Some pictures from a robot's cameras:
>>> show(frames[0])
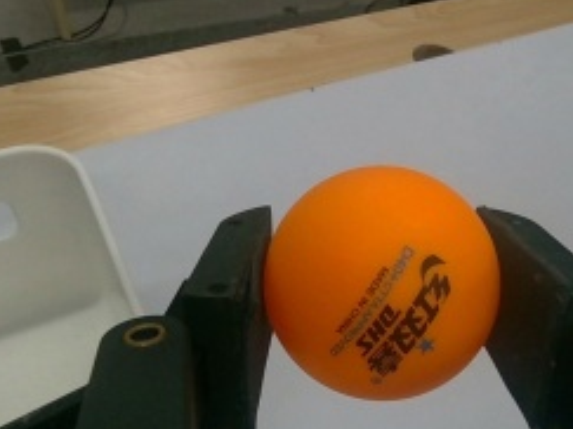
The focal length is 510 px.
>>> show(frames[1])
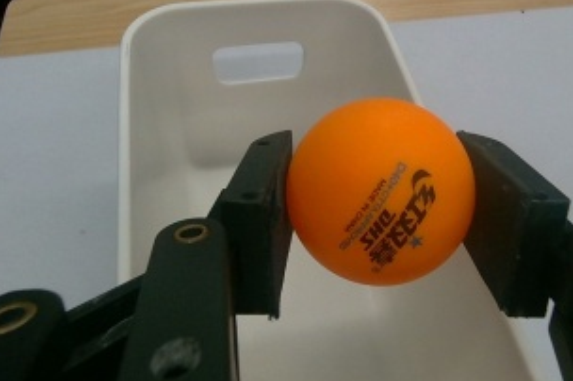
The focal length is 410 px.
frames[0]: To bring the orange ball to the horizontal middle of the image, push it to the left.
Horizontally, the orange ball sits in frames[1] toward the right.
